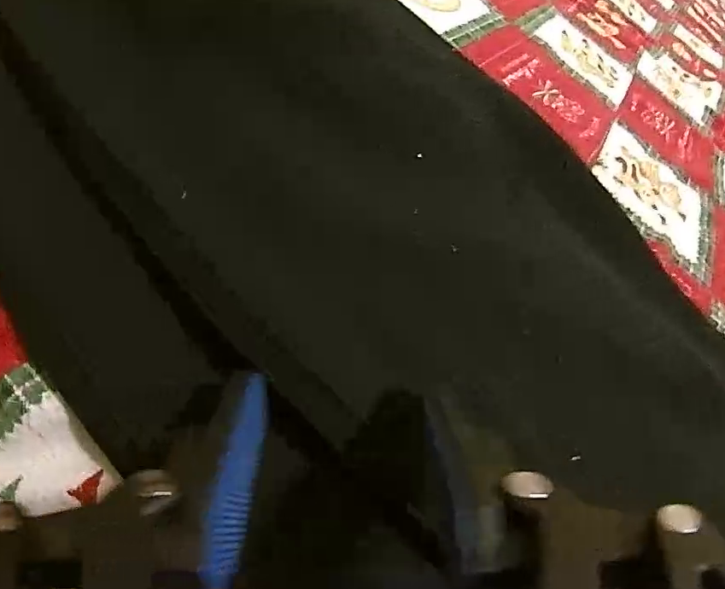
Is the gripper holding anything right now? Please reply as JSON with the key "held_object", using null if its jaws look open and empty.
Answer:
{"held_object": null}
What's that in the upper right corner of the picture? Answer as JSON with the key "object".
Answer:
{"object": "patterned fabric with red and white patches"}
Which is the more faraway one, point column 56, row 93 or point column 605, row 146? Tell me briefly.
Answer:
Point column 605, row 146 is further.
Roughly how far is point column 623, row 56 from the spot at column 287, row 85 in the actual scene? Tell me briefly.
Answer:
My estimate is 31.8 cm.
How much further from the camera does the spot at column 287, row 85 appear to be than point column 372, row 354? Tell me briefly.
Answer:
2.3 cm more distance.
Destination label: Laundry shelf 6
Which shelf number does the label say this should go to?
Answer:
Shelf 6
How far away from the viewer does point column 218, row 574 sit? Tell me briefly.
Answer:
About 6.4 cm from the camera.
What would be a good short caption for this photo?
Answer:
Black cloth on festive patchwork fabric
